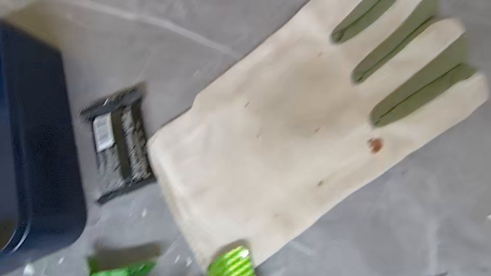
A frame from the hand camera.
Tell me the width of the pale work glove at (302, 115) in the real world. 13.1 cm.
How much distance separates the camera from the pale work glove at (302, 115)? 25.4 cm.
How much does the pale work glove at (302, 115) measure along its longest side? 25.1 cm.
